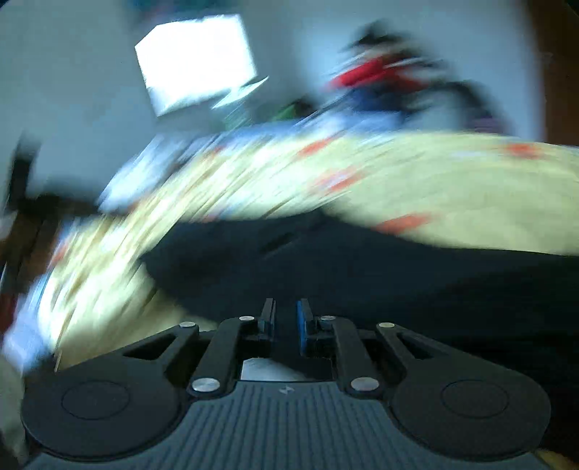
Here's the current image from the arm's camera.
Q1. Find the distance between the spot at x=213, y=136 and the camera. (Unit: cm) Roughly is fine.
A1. Close to 240 cm.

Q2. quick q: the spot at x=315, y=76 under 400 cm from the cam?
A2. yep

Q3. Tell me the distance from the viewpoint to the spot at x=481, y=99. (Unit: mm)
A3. That's 1571 mm.

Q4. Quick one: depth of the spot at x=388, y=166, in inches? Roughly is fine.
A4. 19 in.

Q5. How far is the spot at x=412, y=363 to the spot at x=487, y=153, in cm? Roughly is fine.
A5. The distance is about 56 cm.

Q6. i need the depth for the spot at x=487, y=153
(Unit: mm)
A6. The spot at x=487, y=153 sits about 421 mm away.

